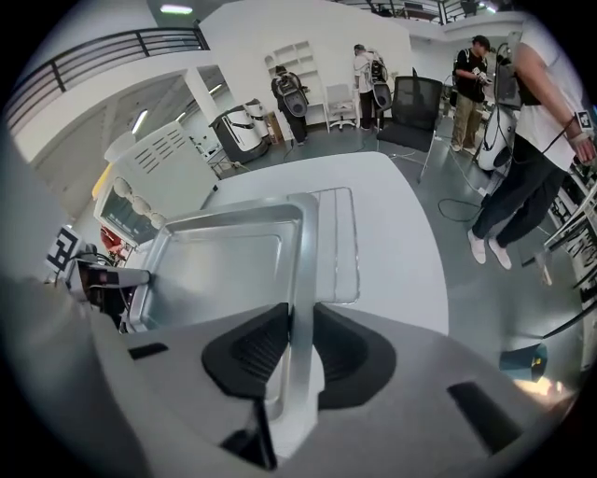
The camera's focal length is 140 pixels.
I need the actual distance from the point at (360, 118) to the point at (303, 188), not the on-screen one. Roughly is fine.

312 cm

Give me the depth of the point at (303, 188). Roughly is fine.

32 cm

distance camera the point at (226, 345)
Roughly is fine.

5 cm

